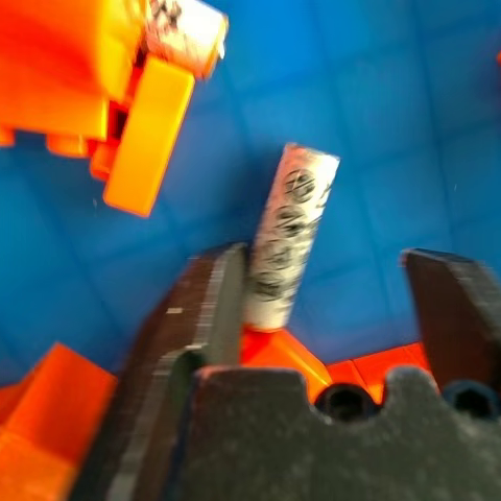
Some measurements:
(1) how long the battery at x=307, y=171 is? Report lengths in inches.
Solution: 2.0 inches
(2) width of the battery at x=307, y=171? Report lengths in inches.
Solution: 0.5 inches
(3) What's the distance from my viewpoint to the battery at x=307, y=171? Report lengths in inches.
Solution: 3.8 inches
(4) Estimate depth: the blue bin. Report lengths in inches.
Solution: 4.2 inches
